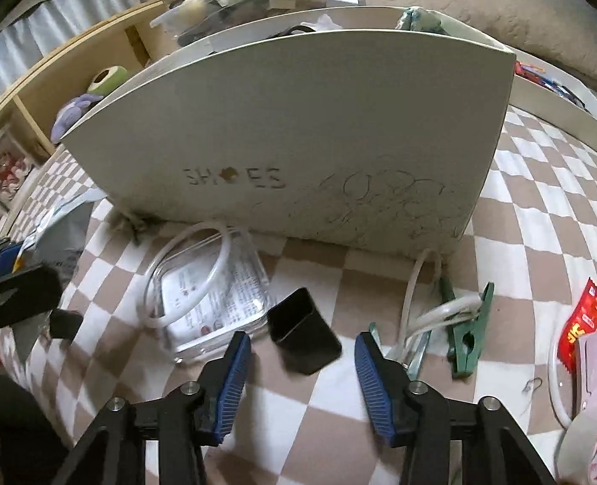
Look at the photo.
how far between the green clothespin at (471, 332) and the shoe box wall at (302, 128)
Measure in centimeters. 11.5cm
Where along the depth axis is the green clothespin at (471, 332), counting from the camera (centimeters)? 9.7cm
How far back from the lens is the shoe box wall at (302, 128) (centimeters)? 9.3cm
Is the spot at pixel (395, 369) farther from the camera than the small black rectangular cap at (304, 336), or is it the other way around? The small black rectangular cap at (304, 336)
